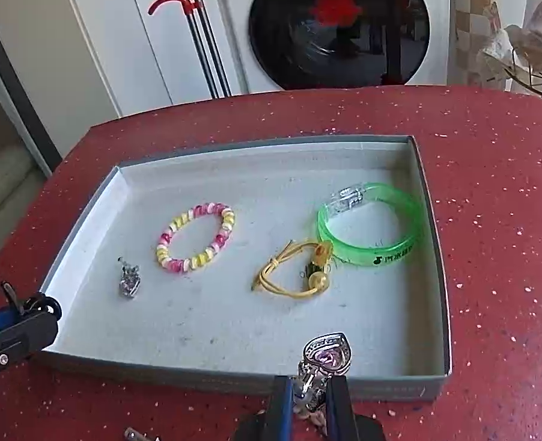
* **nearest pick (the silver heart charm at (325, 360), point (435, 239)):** the silver heart charm at (325, 360)
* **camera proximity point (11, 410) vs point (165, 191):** point (11, 410)
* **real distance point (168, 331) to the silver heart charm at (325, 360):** 15 cm
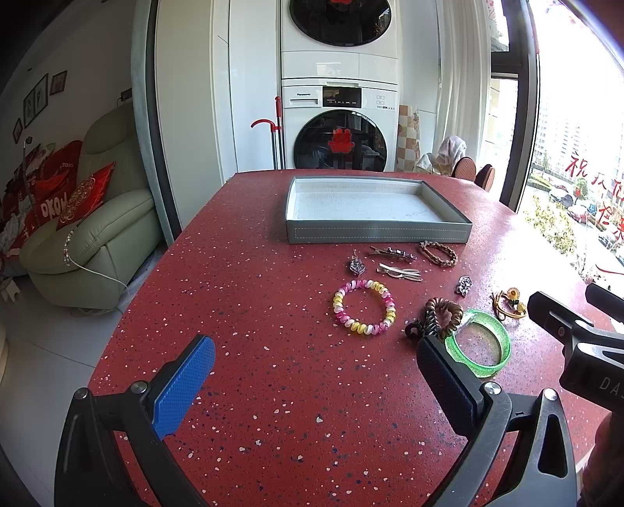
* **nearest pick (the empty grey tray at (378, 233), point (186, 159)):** the empty grey tray at (378, 233)
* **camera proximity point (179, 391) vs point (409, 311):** point (179, 391)
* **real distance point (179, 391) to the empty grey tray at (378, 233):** 30 cm
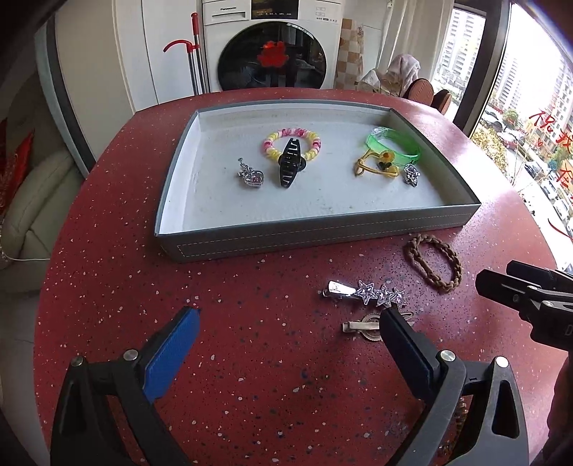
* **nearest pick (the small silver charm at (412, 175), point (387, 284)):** point (387, 284)
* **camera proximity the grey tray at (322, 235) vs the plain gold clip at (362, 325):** the plain gold clip
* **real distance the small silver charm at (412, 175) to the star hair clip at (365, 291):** 16 cm
